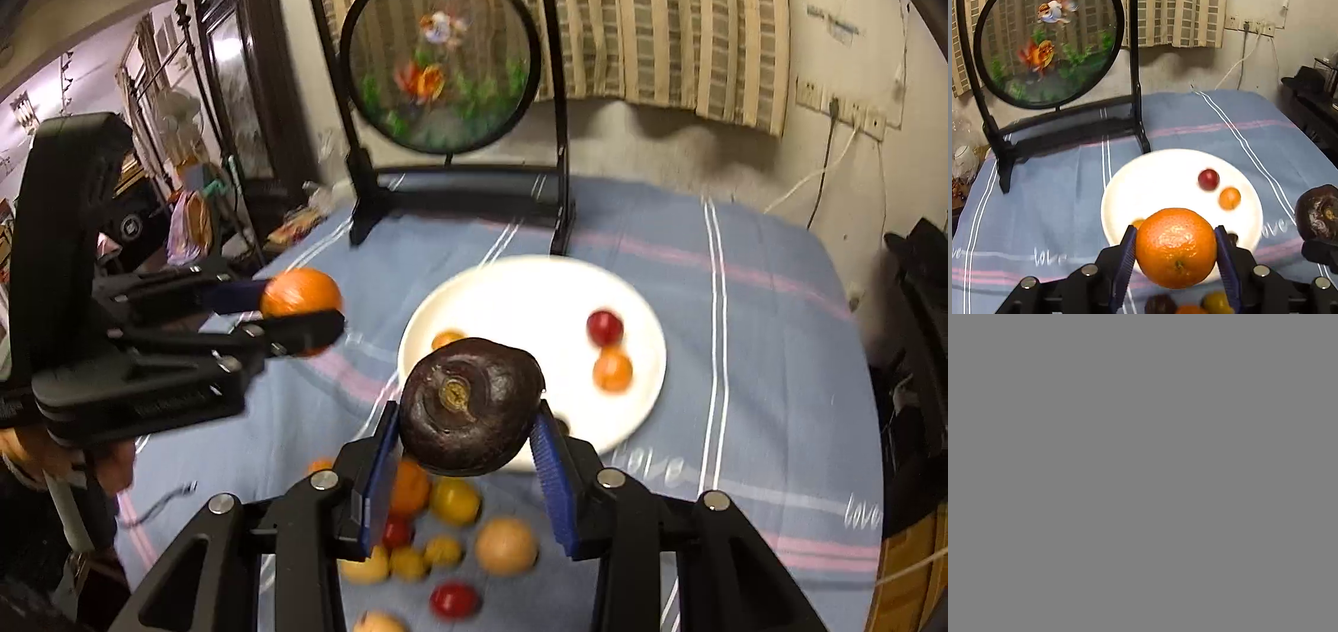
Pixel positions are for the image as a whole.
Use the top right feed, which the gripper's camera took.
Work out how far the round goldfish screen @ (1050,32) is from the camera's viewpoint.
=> 12.3 inches.
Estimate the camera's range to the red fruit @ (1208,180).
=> 13.6 inches.
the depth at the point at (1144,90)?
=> 44.6 inches.
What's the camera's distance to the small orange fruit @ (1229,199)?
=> 12.5 inches.
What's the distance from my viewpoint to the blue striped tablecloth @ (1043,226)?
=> 13.0 inches.
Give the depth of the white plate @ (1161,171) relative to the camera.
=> 15.6 inches.
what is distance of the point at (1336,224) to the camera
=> 3.5 inches.
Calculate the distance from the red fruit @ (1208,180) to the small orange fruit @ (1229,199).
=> 1.9 inches.
